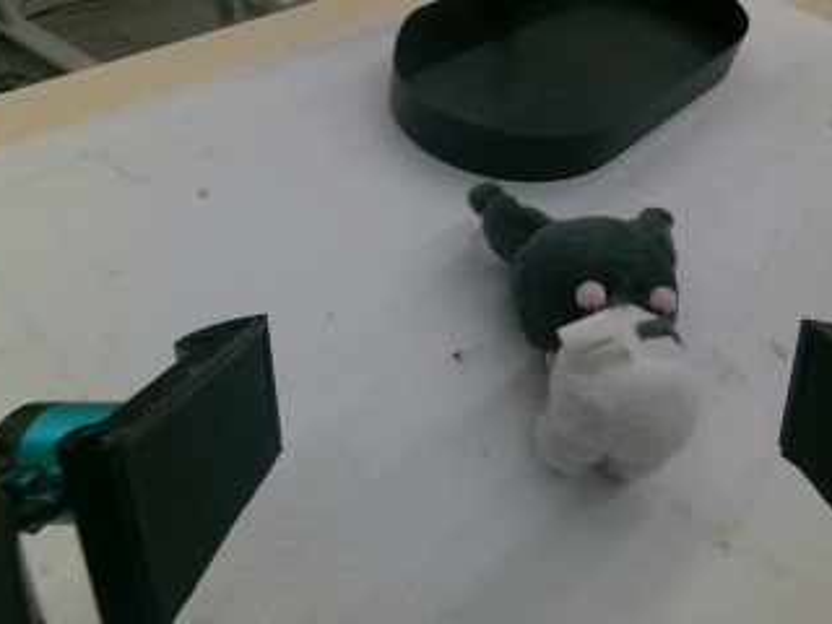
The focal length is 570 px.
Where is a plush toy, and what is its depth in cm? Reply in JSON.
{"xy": [594, 263], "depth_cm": 20.1}
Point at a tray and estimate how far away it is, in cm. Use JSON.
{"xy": [536, 84], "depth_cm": 37.8}
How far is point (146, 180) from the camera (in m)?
0.276
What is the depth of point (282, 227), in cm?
26.7
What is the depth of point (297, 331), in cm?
23.1
